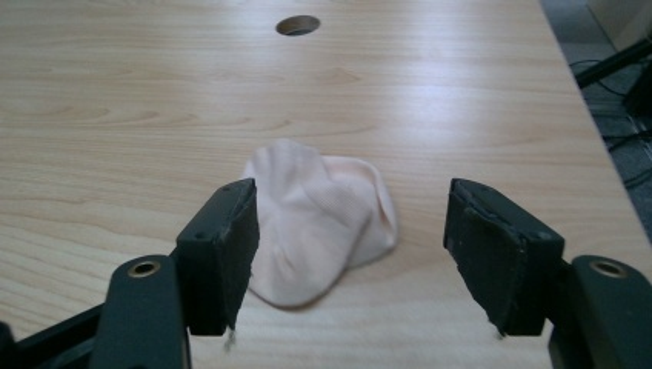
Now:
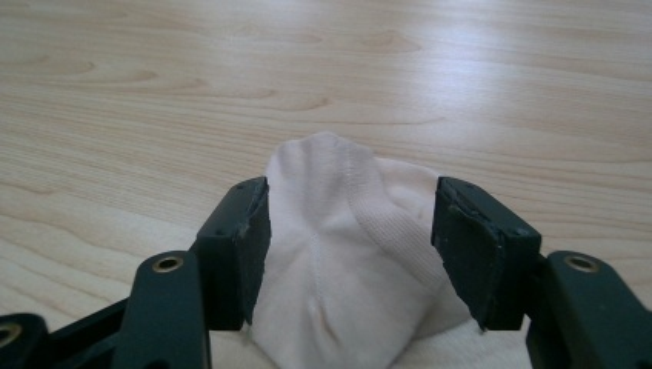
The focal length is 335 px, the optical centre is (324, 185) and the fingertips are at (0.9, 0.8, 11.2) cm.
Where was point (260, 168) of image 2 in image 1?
[240, 171]
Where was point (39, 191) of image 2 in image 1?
[74, 202]
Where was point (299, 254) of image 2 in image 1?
[267, 220]
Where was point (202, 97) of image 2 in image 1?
[194, 127]
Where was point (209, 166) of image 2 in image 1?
[203, 174]
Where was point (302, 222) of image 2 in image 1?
[268, 200]
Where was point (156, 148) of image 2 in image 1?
[161, 165]
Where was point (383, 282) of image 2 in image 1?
[325, 232]
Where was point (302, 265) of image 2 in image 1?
[269, 226]
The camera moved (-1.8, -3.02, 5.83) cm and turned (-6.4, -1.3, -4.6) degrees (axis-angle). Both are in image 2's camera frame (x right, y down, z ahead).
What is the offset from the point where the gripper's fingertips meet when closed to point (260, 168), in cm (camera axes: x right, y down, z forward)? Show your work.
Same point in image 1: (240, 171)
Lens distortion: small
Corrected for the turn = (240, 171) rotated by (6.4, 1.3, 4.6) degrees = (250, 127)
Disparity in y = 127 − 168 = -41 px
Pixels from centre = 127 − 185 = -58 px
Depth = (focal length × move down − pixels from centre × move ahead) ÷ disparity = (335 × (-3.02) − (-58) × 5.83) ÷ (-41) = (-1011.7 − (-338.14)) ÷ (-41) = -673.56 ÷ (-41) = 16.4 cm
Right of the camera = (x − centre x) × depth ÷ focal length = (260 − 324) × 16.4 ÷ 335 = -3.1 cm
Down from the camera = (y − centre y) × depth ÷ focal length = (168 − 185) × 16.4 ÷ 335 = -0.8 cm
From the fingertips = (right, down, depth) − fingertips = (-3.1, -0.8, 16.4) − (0.9, 0.8, 11.2) = (-4.0, -1.6, 5.2) cm
Would the fingertips close on that exact spot? no
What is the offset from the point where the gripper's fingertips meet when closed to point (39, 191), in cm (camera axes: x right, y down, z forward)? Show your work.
Same point in image 1: (74, 202)
Lens distortion: small
Corrected for the turn = (74, 202) rotated by (6.4, 1.3, 4.6) degrees = (86, 145)
Disparity in x = 86 − 39 = 47 px
Pixels from centre = 86 − 324 = -238 px
Depth = (focal length × move right − pixels from centre × move ahead) ÷ disparity = (335 × (-1.8) − (-238) × 5.83) ÷ 47 = (-603 − (-1387.54)) ÷ 47 = 784.54 ÷ 47 = 16.7 cm
Right of the camera ≈ -14.4 cm
Down from the camera ≈ 0.3 cm
From the fingertips = (right, down, depth) − fingertips = (-14.4, 0.3, 16.7) − (0.9, 0.8, 11.2) = (-15.3, -0.5, 5.5) cm
Would the fingertips close on that exact spot? no
